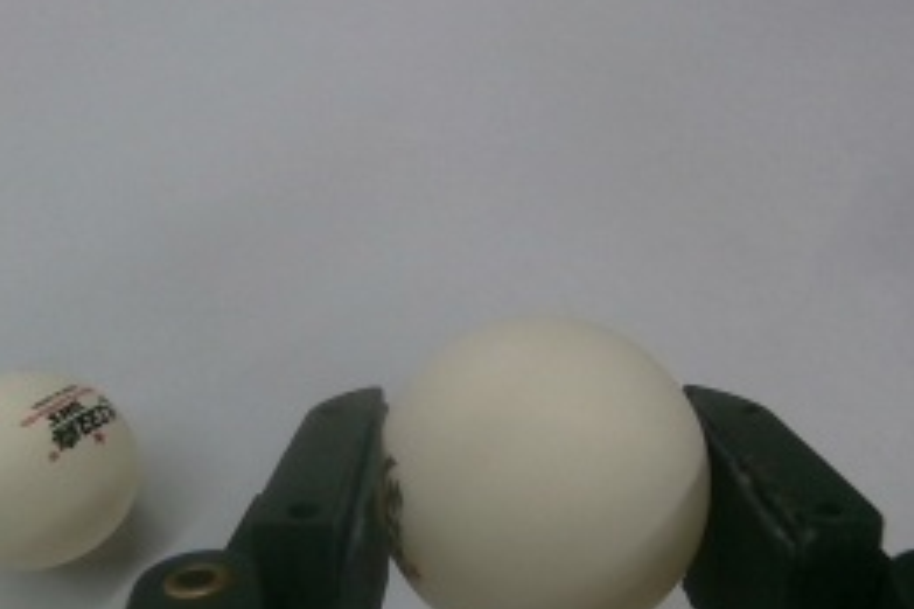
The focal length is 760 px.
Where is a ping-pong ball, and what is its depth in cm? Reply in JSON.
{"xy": [548, 474], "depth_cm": 7.0}
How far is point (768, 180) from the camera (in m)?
0.28
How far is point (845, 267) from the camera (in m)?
0.26
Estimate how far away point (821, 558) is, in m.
0.06
